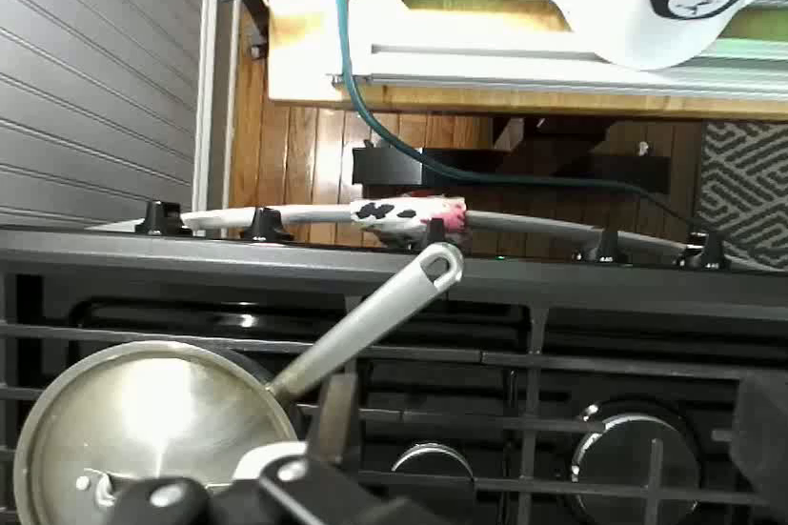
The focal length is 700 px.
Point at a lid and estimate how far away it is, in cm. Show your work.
Location: (155, 410)
Endpoints: (17, 509), (242, 366)
Size in the image = √((242 − 17)² + (509 − 366)²) = 267 px
Actual size ≈ 18.1 cm
Distance from the camera = focal length × actual size / size in the image = 700 × 18.1 / 267 = 47.5 cm
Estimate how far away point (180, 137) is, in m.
1.24
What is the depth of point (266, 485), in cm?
11.2
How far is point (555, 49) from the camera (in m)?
0.58
